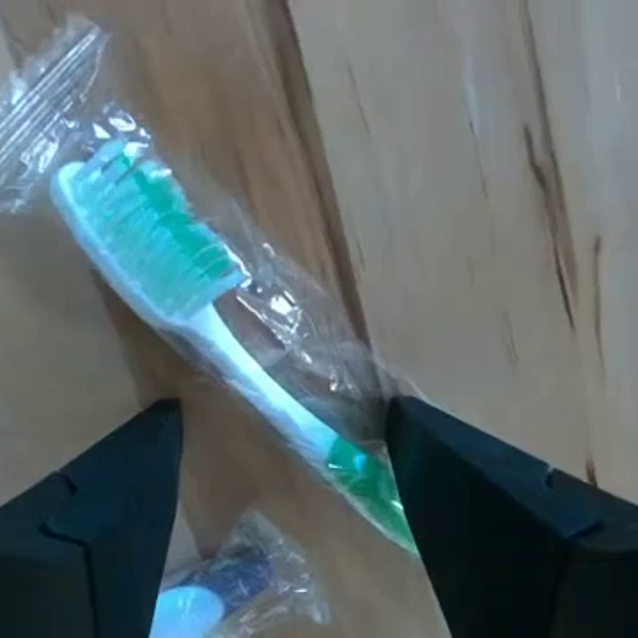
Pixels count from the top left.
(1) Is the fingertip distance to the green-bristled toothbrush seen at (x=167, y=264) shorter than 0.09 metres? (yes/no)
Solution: Yes
